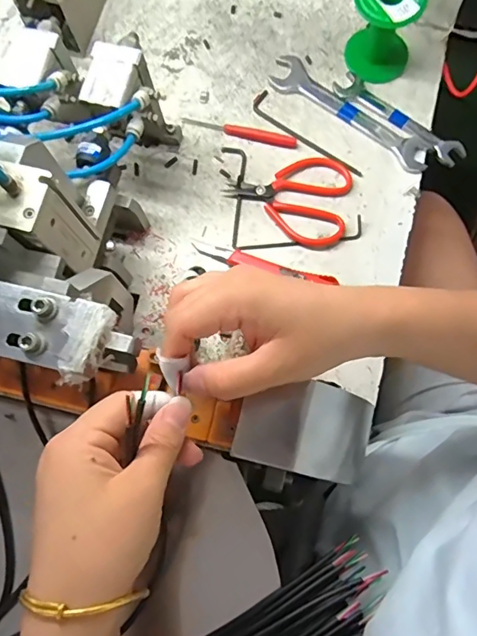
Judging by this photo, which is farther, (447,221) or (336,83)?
(447,221)

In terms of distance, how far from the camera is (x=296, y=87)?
0.534 m

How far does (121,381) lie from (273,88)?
380 millimetres

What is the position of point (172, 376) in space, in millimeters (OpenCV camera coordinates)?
(-36, 33, 262)

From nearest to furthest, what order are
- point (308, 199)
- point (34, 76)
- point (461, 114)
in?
point (34, 76) → point (308, 199) → point (461, 114)

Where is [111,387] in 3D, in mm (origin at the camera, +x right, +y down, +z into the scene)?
(-86, 48, 324)

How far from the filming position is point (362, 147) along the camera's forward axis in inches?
20.06

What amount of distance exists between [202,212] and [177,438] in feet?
0.995

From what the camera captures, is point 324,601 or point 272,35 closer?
point 324,601

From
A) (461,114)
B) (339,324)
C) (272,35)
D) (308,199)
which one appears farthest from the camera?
(461,114)

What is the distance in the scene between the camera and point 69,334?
0.840ft

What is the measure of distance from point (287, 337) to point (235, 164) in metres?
0.316

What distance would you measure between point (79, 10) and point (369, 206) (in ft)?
1.207

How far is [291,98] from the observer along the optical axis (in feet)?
1.747

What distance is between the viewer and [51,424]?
0.342 meters

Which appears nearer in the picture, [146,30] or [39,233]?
[39,233]

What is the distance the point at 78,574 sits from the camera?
0.196m

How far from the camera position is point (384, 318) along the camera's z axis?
0.267 metres

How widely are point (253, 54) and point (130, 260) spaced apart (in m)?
0.272

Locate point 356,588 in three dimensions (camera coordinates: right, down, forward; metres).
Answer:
(0.076, 0.173, 0.290)

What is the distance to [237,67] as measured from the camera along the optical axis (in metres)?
0.548

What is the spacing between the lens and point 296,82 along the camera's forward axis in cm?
53.5

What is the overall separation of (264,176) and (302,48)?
0.161 meters
